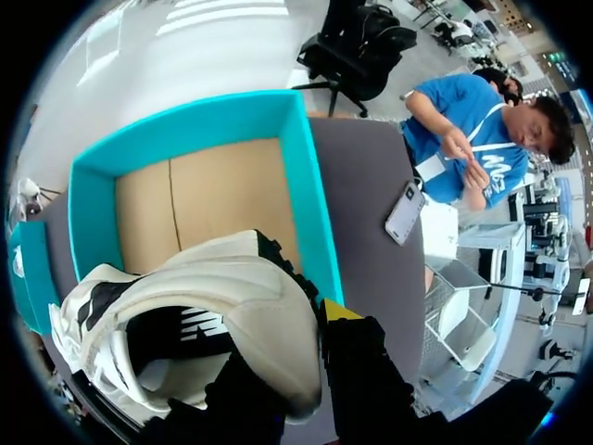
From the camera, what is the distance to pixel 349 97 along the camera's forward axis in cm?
112.4

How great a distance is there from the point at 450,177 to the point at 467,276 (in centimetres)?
37.9

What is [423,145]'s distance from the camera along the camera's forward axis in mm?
569

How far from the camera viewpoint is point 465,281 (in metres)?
0.485

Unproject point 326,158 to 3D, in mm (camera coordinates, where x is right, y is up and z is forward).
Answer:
(32, 135, 365)

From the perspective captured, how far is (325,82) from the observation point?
1.037 m

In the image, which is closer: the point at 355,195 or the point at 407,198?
the point at 355,195

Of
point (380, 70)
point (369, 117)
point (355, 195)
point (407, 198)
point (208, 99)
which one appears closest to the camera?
point (208, 99)

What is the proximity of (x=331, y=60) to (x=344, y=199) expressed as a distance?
79.6 cm

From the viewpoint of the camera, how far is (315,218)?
9.21 inches

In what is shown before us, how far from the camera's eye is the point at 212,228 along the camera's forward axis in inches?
11.76

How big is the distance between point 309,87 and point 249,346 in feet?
4.596

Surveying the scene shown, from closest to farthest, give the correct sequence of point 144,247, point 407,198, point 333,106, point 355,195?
point 144,247
point 355,195
point 407,198
point 333,106

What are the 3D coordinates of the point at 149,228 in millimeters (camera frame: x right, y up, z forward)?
(-286, -1, 260)

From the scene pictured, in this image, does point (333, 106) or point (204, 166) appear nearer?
point (204, 166)

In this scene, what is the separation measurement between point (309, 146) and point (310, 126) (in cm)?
18.5

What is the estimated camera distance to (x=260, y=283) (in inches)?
3.30

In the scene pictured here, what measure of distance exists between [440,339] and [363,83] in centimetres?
165.4

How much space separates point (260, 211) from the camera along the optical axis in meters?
0.323

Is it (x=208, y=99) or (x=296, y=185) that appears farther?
(x=296, y=185)

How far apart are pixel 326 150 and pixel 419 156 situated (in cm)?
44.9

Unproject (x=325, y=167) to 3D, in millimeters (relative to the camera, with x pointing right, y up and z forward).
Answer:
(30, 117, 364)

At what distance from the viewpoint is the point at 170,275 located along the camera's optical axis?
0.253ft
